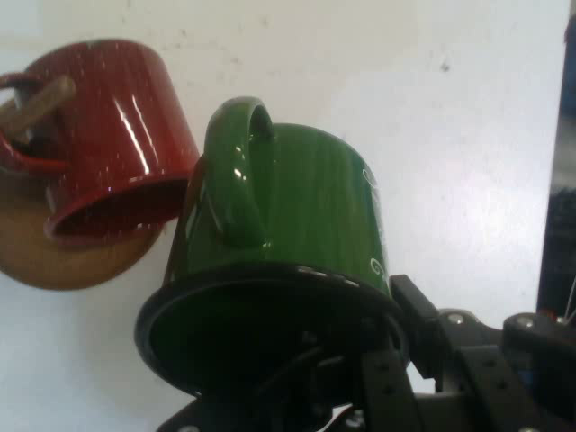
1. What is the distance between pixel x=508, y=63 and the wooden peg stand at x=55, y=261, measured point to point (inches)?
14.0 in
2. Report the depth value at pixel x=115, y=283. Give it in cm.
39.2 cm
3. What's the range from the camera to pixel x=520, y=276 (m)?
0.389 m
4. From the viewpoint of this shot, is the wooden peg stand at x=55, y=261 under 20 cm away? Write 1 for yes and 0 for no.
0
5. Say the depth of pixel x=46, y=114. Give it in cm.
25.2 cm
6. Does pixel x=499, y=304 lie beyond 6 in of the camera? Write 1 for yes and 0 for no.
1
